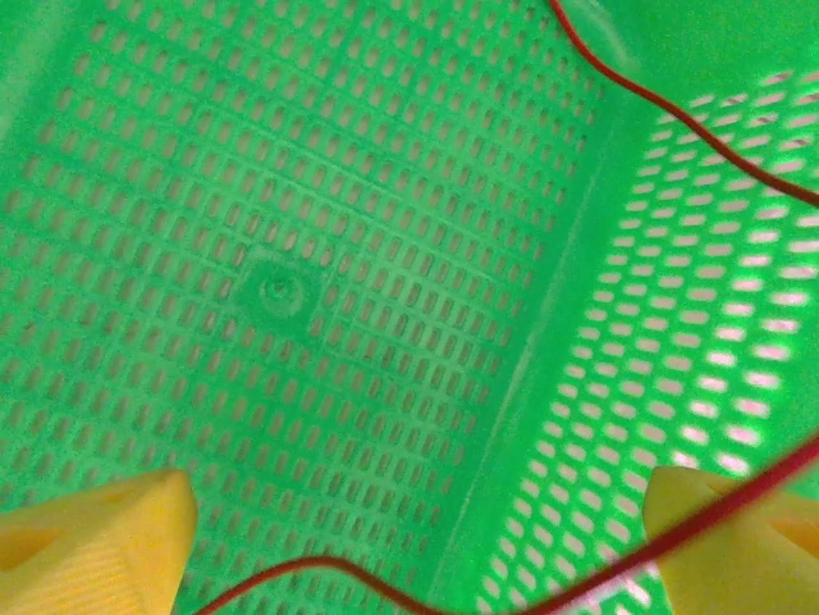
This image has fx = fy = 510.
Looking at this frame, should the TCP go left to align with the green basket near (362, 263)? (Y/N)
Y

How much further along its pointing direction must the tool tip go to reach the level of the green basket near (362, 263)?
Approx. 94 mm

